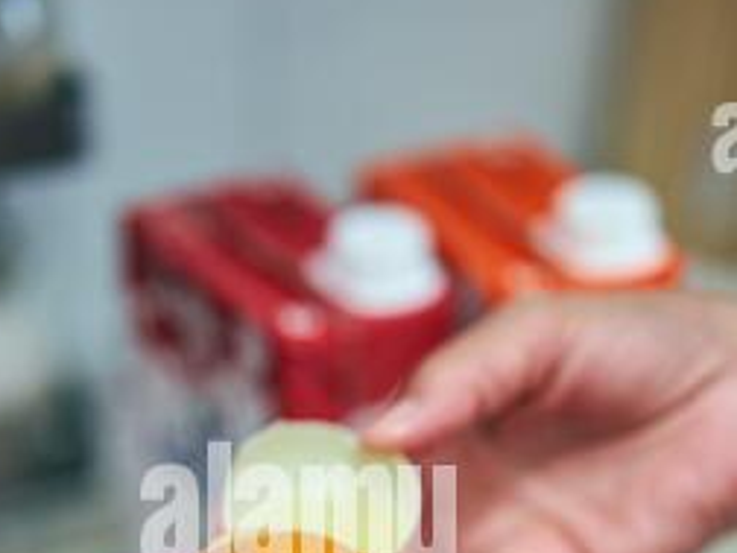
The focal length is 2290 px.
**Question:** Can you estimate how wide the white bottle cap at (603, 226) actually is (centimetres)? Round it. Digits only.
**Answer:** 3

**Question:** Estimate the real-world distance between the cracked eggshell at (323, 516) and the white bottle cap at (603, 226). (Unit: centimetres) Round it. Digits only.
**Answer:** 14

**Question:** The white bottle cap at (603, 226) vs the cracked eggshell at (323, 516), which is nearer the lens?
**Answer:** cracked eggshell

